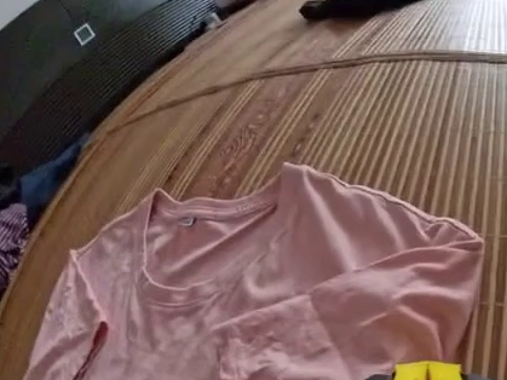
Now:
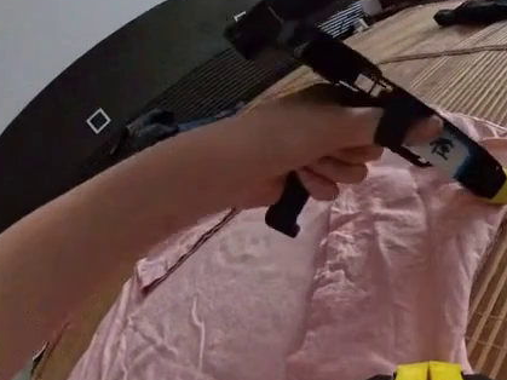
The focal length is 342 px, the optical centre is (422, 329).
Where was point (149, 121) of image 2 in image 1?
out of view
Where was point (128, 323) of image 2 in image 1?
out of view
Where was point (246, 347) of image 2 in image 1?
out of view
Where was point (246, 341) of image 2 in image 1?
out of view
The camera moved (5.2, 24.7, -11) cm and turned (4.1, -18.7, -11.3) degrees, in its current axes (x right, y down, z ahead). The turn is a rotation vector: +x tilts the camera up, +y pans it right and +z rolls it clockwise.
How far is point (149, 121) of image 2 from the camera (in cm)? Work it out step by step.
Same point in image 1: out of view, so can't triangulate
Depth ≈ 127.7 cm
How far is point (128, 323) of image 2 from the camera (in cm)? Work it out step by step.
Same point in image 1: out of view, so can't triangulate
Depth ≈ 66.8 cm
